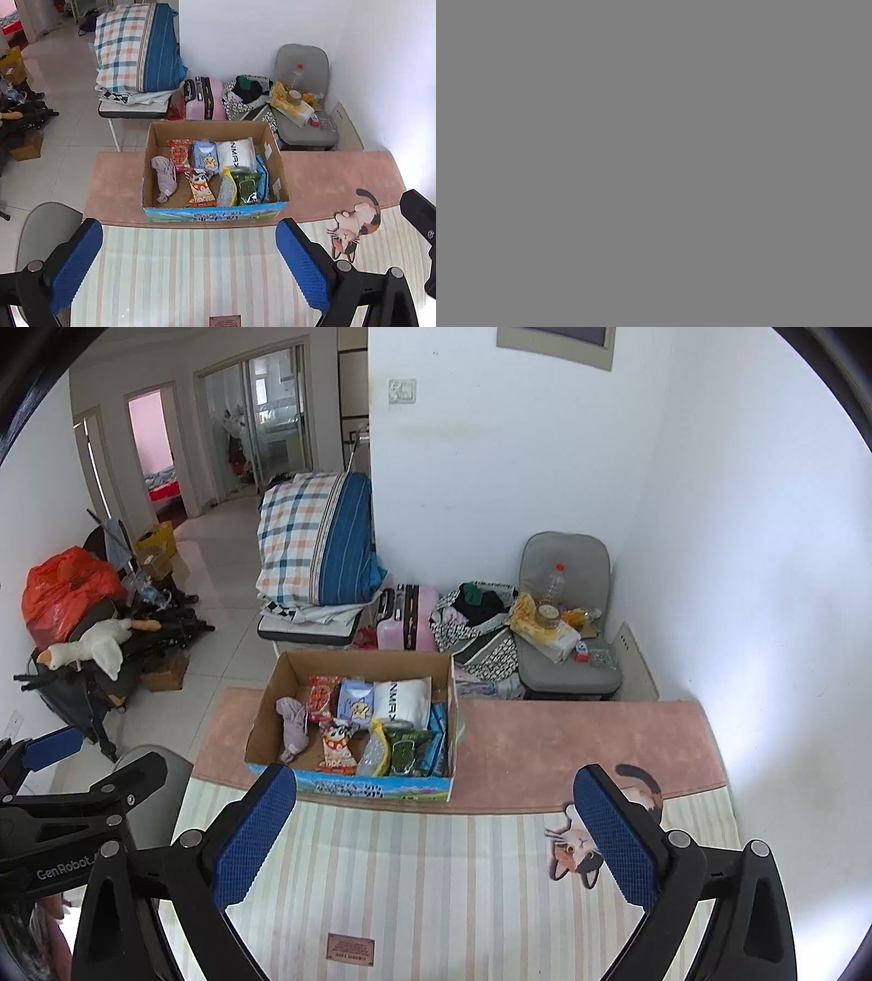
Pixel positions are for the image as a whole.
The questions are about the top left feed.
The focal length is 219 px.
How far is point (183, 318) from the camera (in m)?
0.407
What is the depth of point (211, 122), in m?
0.602
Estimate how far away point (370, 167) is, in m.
0.634
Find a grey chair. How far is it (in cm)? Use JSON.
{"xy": [44, 235], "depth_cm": 43.8}
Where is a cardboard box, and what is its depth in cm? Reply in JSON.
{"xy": [279, 174], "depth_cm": 52.2}
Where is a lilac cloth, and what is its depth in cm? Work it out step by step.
Location: (164, 180)
Edge pixels: (160, 156), (168, 198)
Span in the image = sqrt((168 - 160)^2 + (198 - 156)^2) = 43 px
Real span ≈ 11.0 cm
Distance = focal length * real span / span in the image = 219 * 11.0 / 43 = 56.0 cm
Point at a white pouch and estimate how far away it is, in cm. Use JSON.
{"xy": [236, 153], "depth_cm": 59.0}
